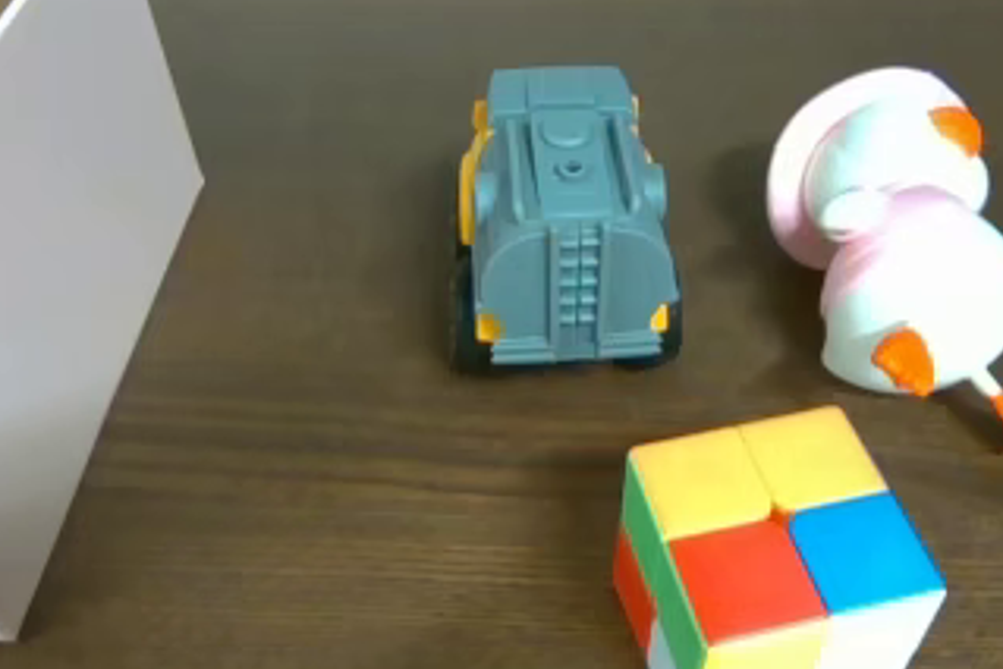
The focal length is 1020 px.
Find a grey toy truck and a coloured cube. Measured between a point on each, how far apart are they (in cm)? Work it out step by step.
Grey toy truck: pixel (567, 296), depth ≈ 25.5 cm
Coloured cube: pixel (778, 579), depth ≈ 19.7 cm
Difference in the image plane ≈ 7.2 cm
Depth difference = 25.5 - 19.7 = 5.8 cm
Straight-line distance = √(difference in the image plane² + depth difference²) = √(7.2² + 5.8²) = 9.2 cm
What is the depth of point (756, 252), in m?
0.340
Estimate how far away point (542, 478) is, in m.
0.278
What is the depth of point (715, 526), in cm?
20.5
